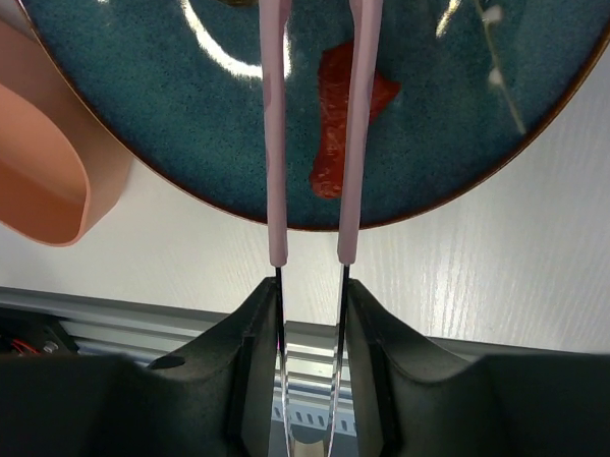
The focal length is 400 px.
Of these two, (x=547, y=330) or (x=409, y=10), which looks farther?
(x=547, y=330)

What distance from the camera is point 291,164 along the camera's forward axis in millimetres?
187

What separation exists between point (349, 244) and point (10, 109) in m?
0.22

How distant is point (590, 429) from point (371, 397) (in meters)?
0.05

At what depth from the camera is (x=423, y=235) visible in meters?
0.21

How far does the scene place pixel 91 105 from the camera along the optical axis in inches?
7.22

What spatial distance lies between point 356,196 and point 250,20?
88 mm

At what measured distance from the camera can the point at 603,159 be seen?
16.2 centimetres

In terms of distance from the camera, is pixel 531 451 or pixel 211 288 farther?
pixel 211 288

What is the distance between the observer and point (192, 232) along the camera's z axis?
10.28 inches

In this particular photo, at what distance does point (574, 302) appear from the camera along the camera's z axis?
0.691ft

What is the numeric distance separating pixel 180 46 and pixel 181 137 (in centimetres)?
4.0

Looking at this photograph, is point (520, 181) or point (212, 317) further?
point (212, 317)

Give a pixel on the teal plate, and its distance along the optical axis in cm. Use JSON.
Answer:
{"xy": [140, 89], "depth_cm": 18.3}

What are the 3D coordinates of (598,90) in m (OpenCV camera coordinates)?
(0.112, -0.053, 0.148)

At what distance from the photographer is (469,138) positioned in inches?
5.88

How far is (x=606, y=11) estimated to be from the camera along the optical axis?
11.1cm

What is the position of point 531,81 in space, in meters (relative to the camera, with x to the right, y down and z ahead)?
(0.076, -0.049, 0.131)
